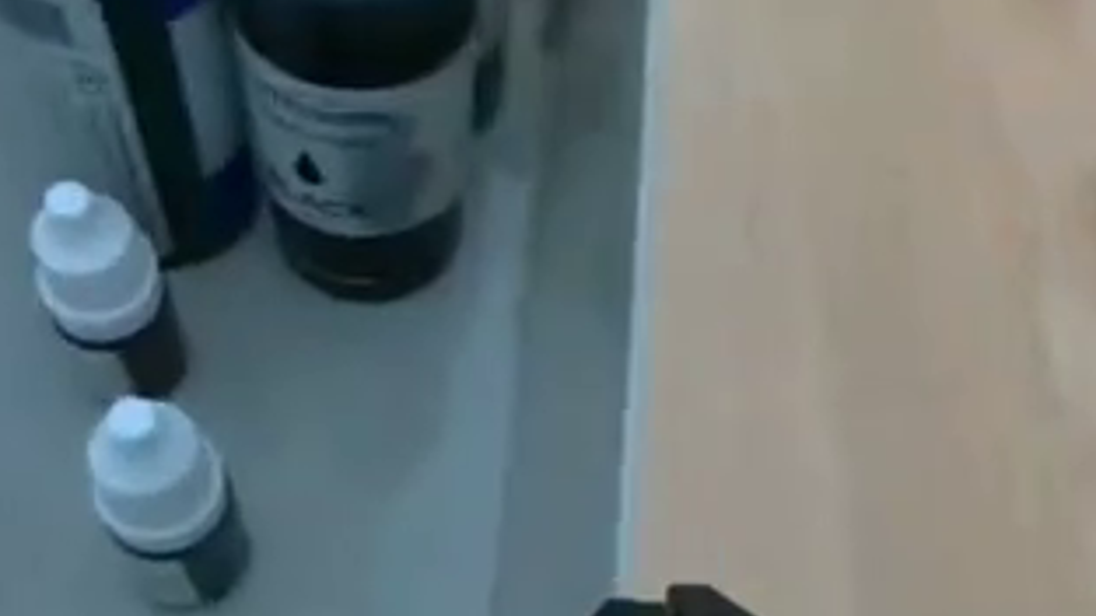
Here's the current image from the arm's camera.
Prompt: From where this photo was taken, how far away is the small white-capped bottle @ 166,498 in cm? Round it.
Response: 15

